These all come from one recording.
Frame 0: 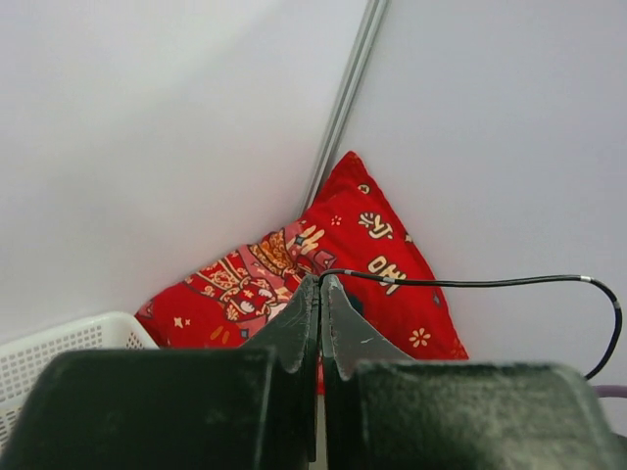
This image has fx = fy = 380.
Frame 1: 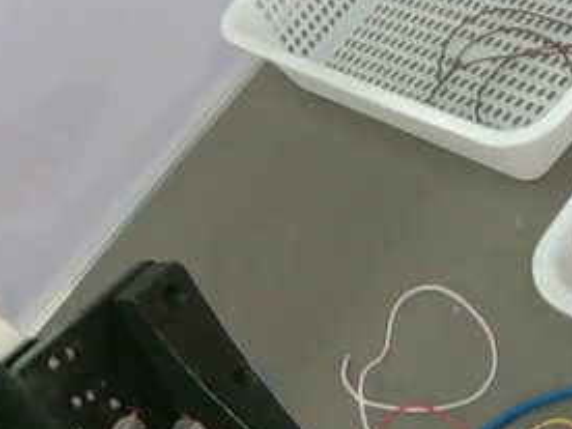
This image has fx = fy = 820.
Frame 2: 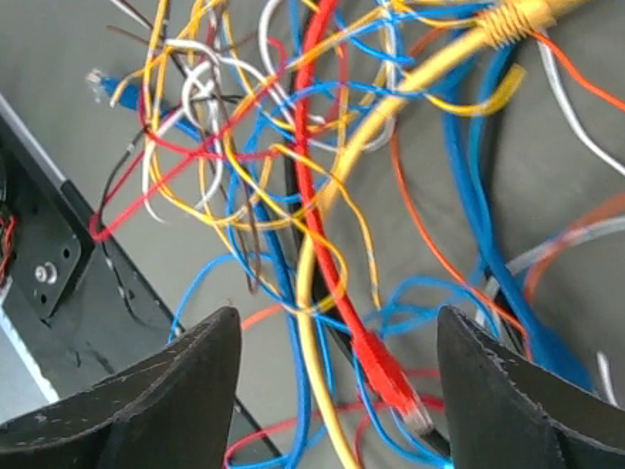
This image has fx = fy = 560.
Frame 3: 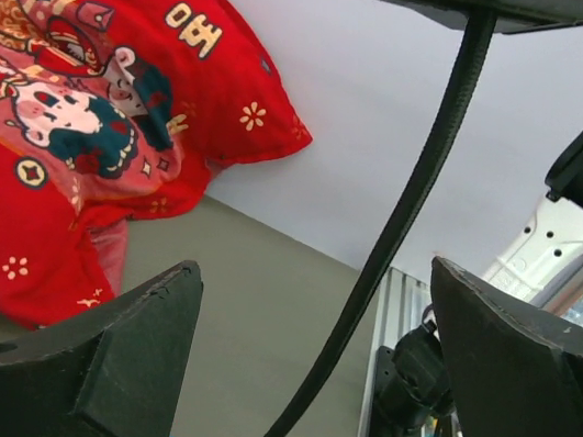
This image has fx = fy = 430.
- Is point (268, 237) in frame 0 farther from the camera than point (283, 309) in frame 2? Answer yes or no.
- Yes.
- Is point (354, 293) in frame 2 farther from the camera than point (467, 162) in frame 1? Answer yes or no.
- No.
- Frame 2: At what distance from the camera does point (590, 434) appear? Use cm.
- Roughly 6.8 cm.
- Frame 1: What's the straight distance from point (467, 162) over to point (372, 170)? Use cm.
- Roughly 8.2 cm.
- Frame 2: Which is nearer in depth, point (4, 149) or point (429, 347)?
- Point (429, 347).
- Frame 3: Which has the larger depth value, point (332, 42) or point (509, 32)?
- Point (332, 42).
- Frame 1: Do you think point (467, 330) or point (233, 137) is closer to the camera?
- Point (467, 330).
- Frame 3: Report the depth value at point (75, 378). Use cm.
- Roughly 7.6 cm.
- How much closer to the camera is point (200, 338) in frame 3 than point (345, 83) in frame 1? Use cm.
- 15.5 cm.
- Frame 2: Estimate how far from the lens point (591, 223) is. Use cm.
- Roughly 18.7 cm.
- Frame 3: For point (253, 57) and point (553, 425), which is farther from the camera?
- Point (253, 57).
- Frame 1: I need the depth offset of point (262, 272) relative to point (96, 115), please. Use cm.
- Roughly -12.5 cm.
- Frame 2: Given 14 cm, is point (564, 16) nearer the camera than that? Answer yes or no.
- No.
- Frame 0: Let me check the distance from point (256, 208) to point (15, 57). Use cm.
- Roughly 50.1 cm.
